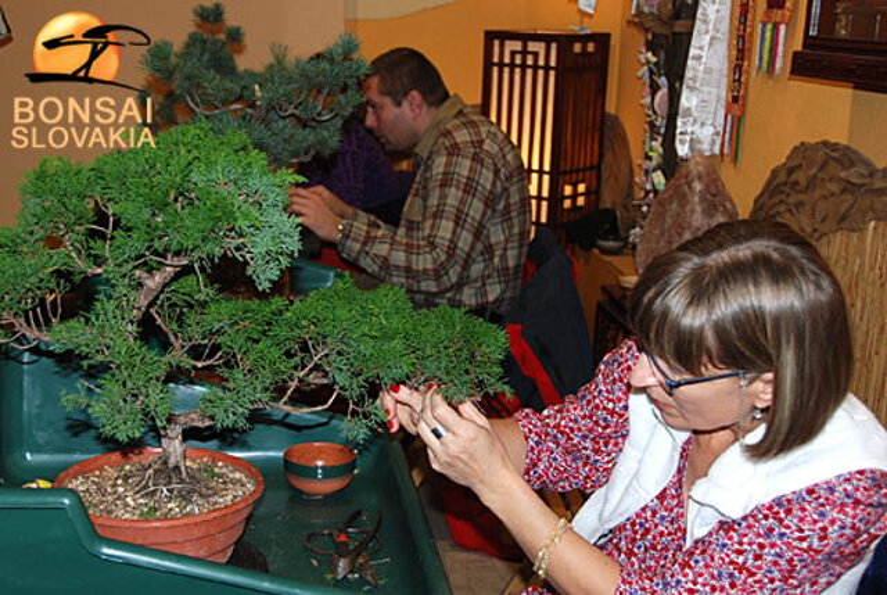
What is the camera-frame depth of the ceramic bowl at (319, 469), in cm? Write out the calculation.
Edges: (283, 468), (356, 468)
True size parallel to the image plane ≈ 12.3 cm
Size in the image = 356 − 283 = 73 px
Focal length ≈ 1010 px
Depth = focal length × true size ÷ size in the image = 1010 × 12.3 ÷ 73 = 170.2 cm
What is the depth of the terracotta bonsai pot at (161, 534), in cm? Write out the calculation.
Edges: (59, 474), (250, 516)
True size parallel to the image plane ≈ 26.5 cm
Size in the image = √((250 − 59)² + (516 − 474)²) = 196 px
Depth = focal length × true size ÷ size in the image = 1010 × 26.5 ÷ 196 = 136.6 cm
